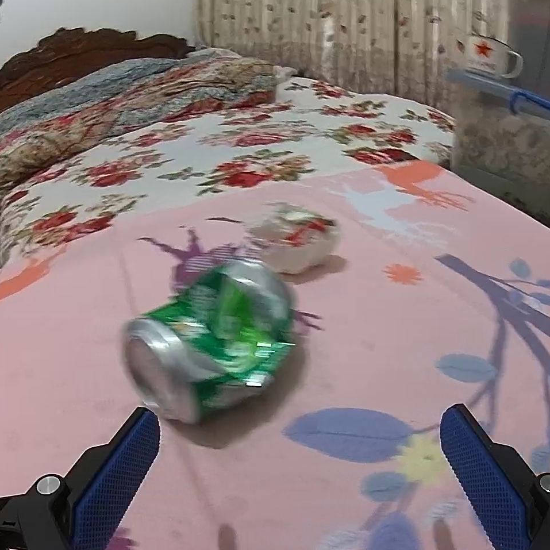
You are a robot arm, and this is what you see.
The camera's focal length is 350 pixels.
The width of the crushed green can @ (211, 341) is 11 cm.
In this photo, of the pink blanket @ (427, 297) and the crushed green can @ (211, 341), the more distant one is the pink blanket.
